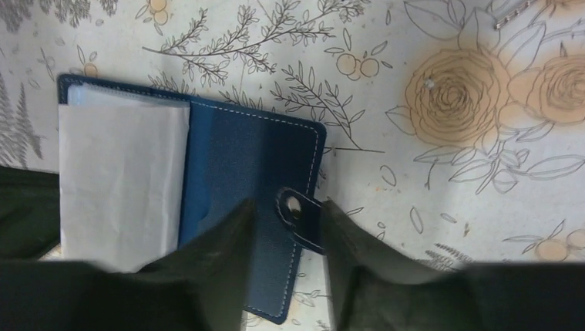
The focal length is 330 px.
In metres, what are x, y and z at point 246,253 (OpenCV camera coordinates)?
(-0.017, 0.032, 0.121)

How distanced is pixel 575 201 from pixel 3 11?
0.323 meters

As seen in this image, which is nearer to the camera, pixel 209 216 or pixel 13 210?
pixel 13 210

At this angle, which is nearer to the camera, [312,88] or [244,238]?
[244,238]

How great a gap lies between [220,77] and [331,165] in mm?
72

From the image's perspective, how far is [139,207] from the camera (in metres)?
0.166

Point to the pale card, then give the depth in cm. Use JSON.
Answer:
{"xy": [122, 173], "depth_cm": 15.5}

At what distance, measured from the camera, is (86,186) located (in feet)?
0.484

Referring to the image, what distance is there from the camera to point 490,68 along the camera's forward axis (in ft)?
0.442

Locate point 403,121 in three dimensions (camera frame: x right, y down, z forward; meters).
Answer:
(0.049, -0.020, 0.149)

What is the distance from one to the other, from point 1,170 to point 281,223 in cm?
12.8

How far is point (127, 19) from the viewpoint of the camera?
18.0cm

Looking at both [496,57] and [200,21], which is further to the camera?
[200,21]

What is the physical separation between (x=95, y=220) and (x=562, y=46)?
0.686ft

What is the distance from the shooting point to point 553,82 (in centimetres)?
12.9

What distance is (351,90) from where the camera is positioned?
0.153 meters

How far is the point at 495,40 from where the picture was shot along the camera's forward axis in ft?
0.434

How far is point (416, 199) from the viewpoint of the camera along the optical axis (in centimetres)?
15.3
